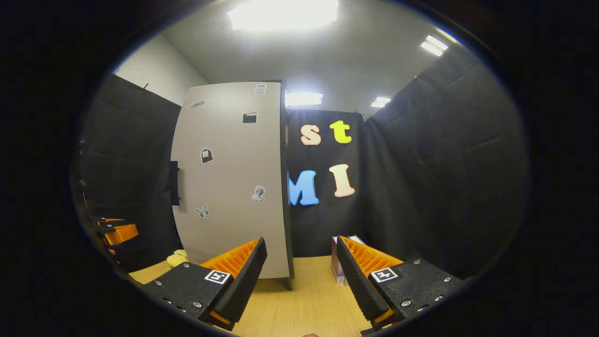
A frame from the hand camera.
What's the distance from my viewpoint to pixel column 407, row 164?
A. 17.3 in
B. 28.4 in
B

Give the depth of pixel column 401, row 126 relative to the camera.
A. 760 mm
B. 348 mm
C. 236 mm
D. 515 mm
A

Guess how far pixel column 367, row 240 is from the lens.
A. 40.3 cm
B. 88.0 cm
B

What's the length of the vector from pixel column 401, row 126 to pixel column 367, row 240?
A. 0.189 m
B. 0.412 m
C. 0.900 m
C

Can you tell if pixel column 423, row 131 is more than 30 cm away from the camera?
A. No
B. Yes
B

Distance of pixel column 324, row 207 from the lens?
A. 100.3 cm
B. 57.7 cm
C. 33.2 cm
A

